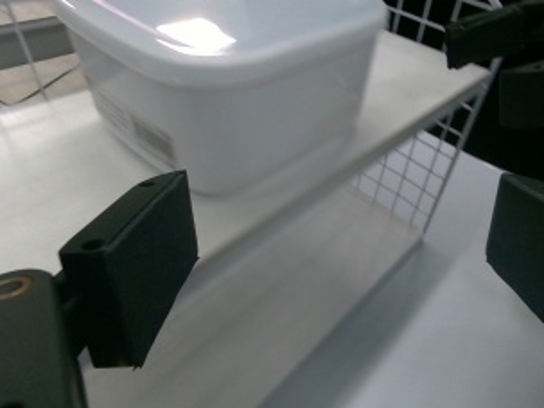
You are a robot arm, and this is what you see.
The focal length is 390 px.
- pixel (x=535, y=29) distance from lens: 19.0 centimeters
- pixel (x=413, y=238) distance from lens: 40.4 centimeters
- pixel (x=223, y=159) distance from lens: 16.4 centimeters
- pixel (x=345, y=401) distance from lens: 30.2 centimeters
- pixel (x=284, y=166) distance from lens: 18.9 centimeters
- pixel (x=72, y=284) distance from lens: 7.4 centimeters
